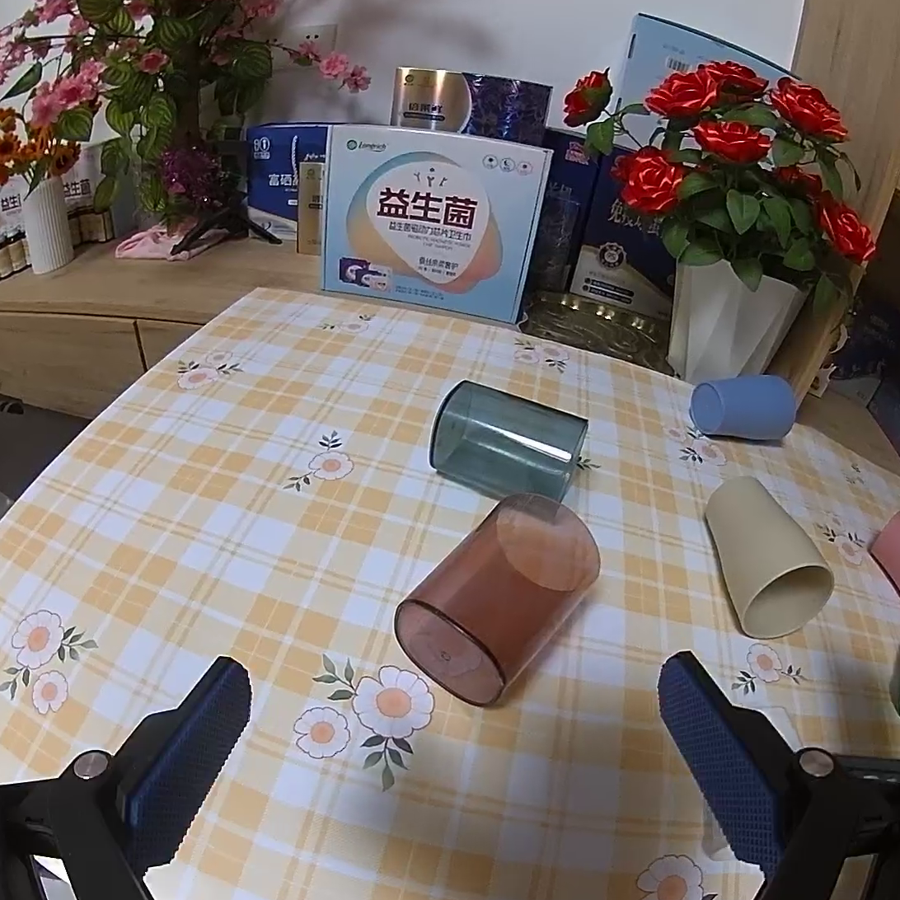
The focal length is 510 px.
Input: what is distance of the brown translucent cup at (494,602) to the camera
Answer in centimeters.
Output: Somewhere near 21.9cm.
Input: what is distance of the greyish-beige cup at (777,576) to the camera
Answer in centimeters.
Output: Somewhere near 25.7cm.
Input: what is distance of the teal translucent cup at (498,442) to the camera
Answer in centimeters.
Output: Somewhere near 31.4cm.
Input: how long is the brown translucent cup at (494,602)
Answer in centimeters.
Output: Best guess, 10.9cm.
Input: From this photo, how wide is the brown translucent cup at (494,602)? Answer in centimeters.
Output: It measures about 6.3cm.
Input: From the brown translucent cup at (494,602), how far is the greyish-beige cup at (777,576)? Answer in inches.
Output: Roughly 7.1in.
